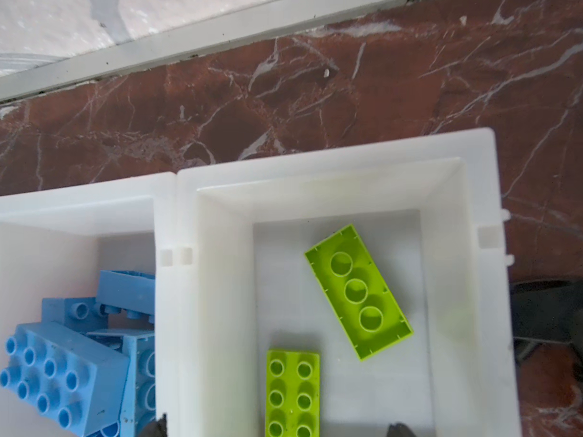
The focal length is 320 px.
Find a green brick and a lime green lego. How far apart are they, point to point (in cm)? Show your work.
Green brick: pixel (291, 369), depth ≈ 18.6 cm
Lime green lego: pixel (355, 288), depth ≈ 17.6 cm
Gap across the image ≈ 5.6 cm
Depth gap = 18.6 - 17.6 = 1.0 cm
Total distance = sqrt(gap across the image^2 + depth gap^2) = sqrt(5.6^2 + 1.0^2) = 5.7 cm
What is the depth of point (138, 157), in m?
0.238
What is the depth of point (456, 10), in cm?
18.7
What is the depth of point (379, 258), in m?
0.187
